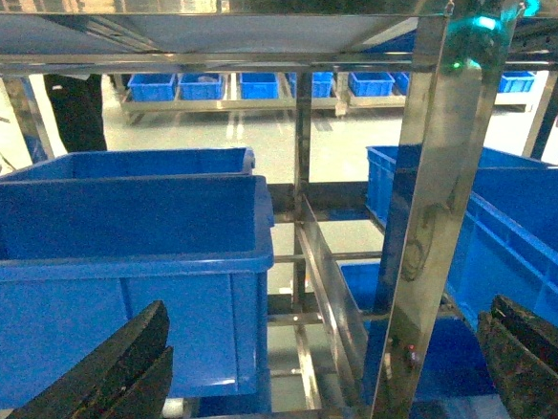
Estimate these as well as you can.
Depth to the surface at x=487, y=324, please. -> The surface at x=487, y=324 sits about 3.8 inches away.
depth from camera for the surface at x=19, y=332 -> I'd estimate 14.9 inches.
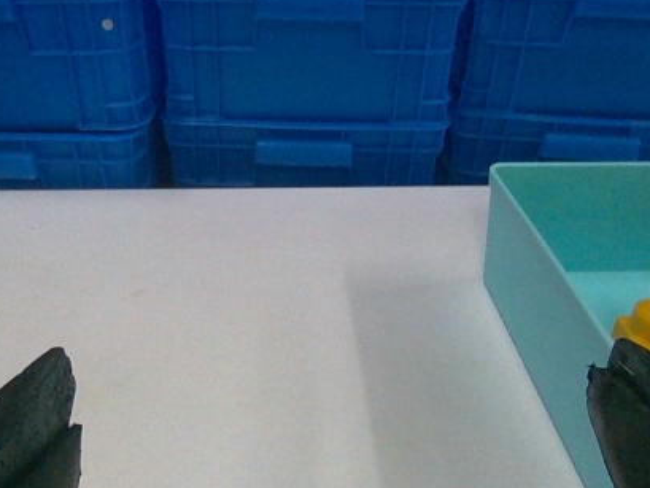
Depth to the box near x=533, y=261, please. -> The box near x=533, y=261 sits about 16.4 inches away.
depth from camera for the surface at x=636, y=54 -> I'd estimate 26.6 inches.
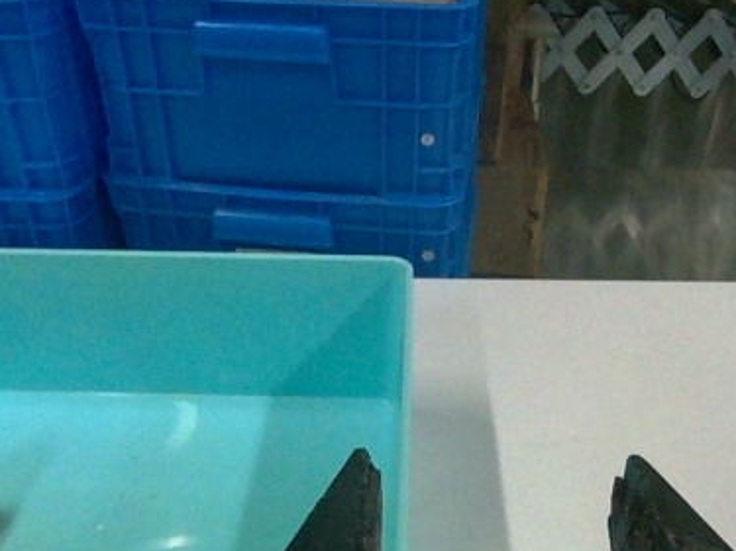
Depth to the surface at x=530, y=457, please. -> The surface at x=530, y=457 sits about 17.7 inches away.
depth from camera for the surface at x=511, y=269 -> I'd estimate 44.4 inches.
